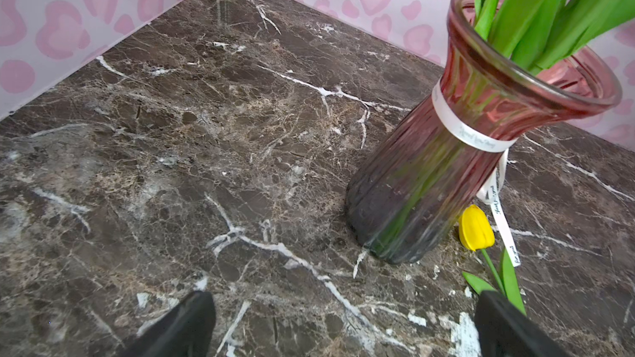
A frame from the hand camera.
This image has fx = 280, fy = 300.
how far is the flower at (476, 232) away from the gripper tips
Use centimetres.
Answer: 25.5
